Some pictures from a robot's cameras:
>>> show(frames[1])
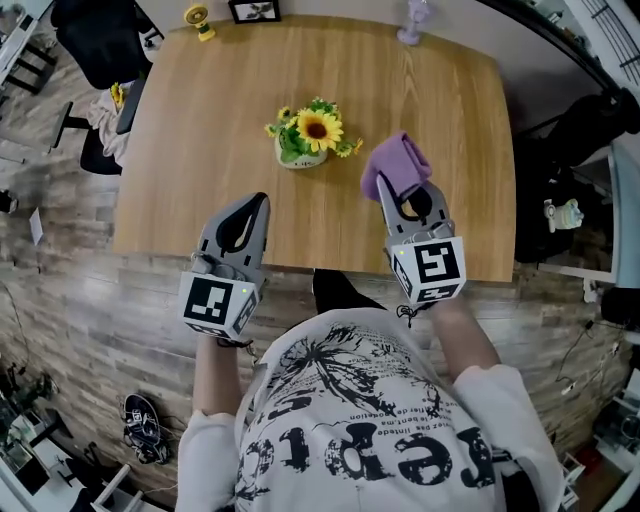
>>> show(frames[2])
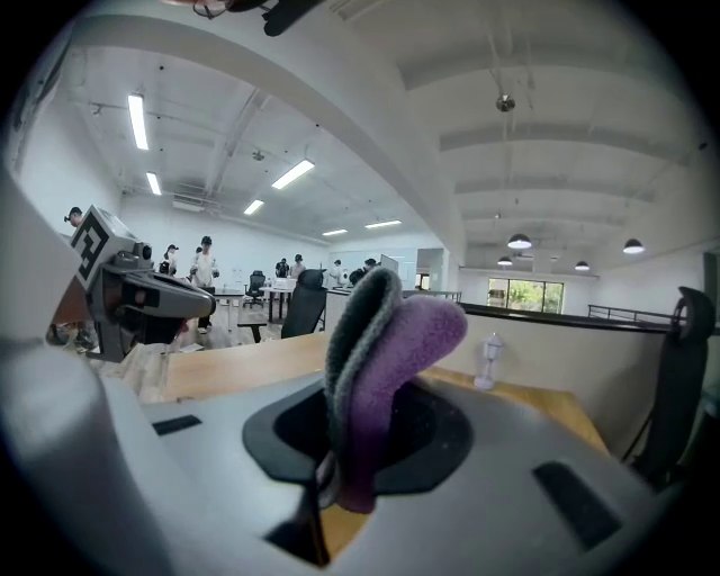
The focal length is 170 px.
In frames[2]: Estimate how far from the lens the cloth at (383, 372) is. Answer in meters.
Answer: The camera is 0.06m from the cloth at (383, 372).
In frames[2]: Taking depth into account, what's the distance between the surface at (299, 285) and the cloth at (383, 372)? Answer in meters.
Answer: They're about 1.48m apart.
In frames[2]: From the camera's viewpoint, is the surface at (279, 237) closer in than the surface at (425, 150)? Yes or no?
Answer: no
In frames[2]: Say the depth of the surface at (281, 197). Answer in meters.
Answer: 4.35m from the camera.
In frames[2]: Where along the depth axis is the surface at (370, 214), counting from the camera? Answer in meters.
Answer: The depth is 5.24m.
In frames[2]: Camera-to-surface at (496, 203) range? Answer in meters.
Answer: About 3.28m from the camera.
